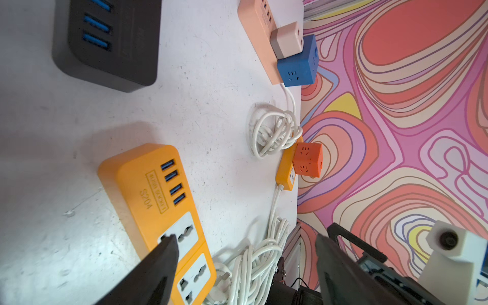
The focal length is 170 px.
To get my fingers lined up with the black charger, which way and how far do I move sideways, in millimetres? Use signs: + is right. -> -84
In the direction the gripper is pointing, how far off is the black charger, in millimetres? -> 57
